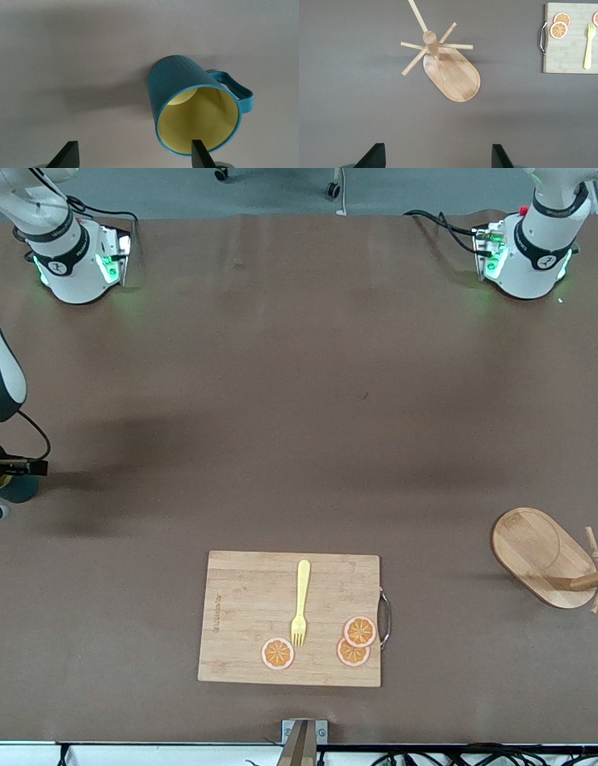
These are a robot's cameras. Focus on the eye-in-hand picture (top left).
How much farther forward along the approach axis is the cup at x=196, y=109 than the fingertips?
0.080 m
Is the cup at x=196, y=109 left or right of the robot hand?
right
